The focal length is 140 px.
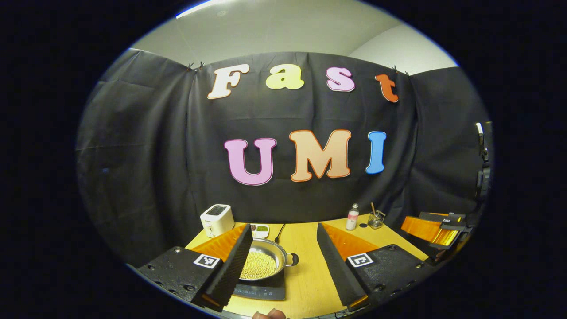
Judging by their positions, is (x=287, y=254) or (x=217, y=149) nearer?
(x=287, y=254)

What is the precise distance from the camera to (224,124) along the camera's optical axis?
76.8 cm

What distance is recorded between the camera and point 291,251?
53.9 cm

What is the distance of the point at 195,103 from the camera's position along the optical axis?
770 mm

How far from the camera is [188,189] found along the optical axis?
74.7 centimetres

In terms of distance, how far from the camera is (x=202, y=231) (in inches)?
25.53

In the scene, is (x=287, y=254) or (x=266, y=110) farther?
(x=266, y=110)

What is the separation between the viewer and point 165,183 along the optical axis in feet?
1.979

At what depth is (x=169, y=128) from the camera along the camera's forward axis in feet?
2.115

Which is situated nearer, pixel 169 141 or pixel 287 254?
pixel 287 254

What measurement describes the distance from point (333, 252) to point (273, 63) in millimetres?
1055

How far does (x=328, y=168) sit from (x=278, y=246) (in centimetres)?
52.3

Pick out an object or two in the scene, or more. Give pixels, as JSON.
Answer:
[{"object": "pale wooden table", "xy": [306, 274]}, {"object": "flat black induction cooktop", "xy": [261, 289]}]

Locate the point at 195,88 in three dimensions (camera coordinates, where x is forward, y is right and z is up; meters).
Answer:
(0.775, -0.663, 0.627)

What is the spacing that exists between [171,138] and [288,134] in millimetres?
724

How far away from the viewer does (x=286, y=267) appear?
42.7 centimetres

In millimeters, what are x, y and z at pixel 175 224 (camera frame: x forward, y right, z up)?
(600, -671, -437)

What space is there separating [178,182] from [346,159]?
1.015 m
